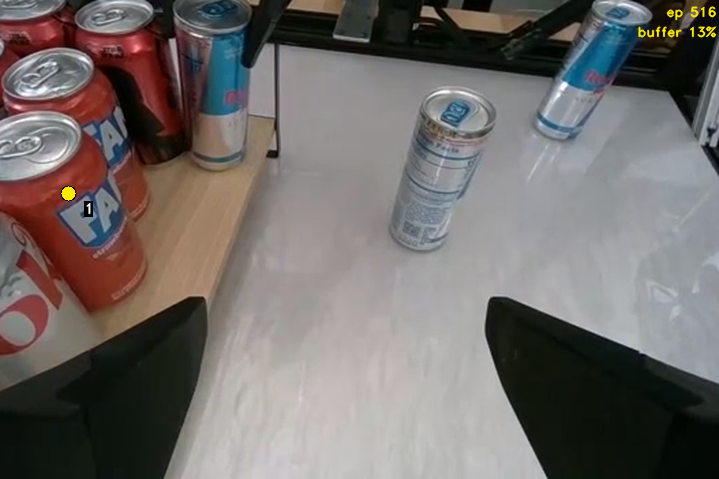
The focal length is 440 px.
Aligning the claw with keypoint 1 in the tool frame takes 128 mm to the left and 1 mm up.
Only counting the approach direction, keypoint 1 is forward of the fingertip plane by 118 mm.
